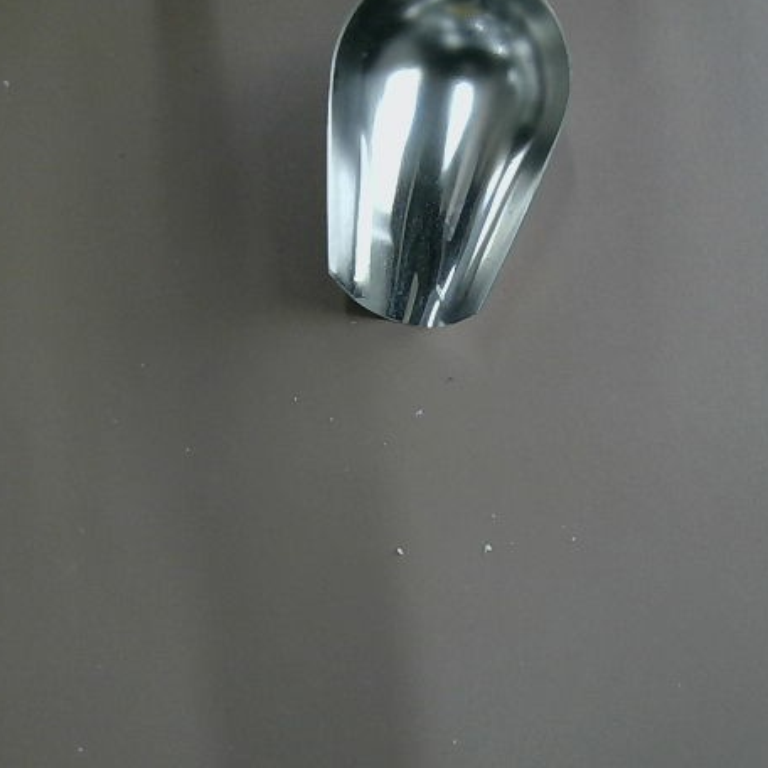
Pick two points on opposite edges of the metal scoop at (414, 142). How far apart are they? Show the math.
Actual size: about 9.2 cm
Endpoints: (326, 140), (552, 146)
Size in the image = sqrt((552 - 326)^2 + (146 - 140)^2) = 226 px
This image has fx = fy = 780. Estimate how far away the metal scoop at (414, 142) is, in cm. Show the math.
Distance from the camera = focal length * actual size / size in the image = 780 * 9.2 / 226 = 31.8 cm
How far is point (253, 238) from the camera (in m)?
0.352
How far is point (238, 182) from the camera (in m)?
0.353
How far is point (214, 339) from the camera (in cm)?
35.2
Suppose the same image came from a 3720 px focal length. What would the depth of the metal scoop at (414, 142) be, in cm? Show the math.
Distance from the camera = focal length * actual size / size in the image = 3720 * 9.2 / 226 = 151.4 cm
